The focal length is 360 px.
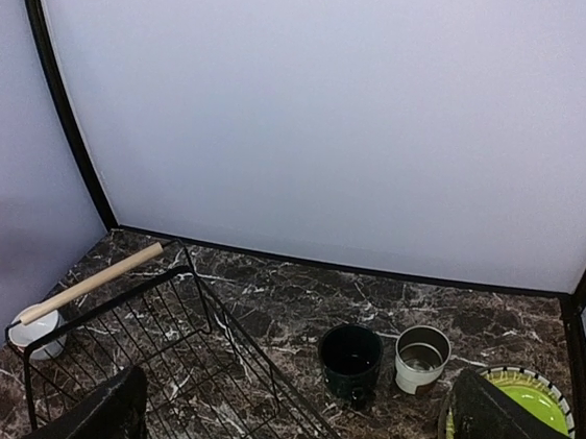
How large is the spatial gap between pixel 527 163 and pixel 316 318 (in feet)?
1.45

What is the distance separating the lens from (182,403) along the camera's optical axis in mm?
497

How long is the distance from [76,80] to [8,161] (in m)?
0.25

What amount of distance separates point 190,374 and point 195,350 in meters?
0.05

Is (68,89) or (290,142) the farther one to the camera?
(68,89)

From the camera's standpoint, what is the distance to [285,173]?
0.66 m

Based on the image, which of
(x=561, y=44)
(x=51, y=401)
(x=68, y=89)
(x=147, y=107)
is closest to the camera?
(x=561, y=44)

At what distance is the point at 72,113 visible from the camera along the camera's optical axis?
0.77 m

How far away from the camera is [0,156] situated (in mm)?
621

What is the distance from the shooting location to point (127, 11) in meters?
0.56

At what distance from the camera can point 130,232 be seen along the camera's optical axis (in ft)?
2.99

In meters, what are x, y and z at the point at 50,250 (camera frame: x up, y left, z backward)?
(-0.085, 0.635, -0.787)

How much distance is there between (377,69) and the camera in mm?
482

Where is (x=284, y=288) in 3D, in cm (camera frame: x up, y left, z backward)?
(-13.3, 1.7, -68.1)

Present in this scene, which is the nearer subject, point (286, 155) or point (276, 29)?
point (276, 29)

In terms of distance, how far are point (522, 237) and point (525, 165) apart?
14.3cm

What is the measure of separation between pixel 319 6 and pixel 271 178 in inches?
12.89

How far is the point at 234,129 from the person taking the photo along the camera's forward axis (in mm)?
637

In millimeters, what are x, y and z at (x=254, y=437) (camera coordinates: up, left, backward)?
(-311, 55, -445)

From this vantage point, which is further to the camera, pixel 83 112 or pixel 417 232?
pixel 83 112

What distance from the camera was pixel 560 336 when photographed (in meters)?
0.48

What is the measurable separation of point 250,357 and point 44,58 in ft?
2.69

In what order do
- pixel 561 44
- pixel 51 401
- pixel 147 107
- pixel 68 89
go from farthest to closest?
1. pixel 68 89
2. pixel 147 107
3. pixel 51 401
4. pixel 561 44
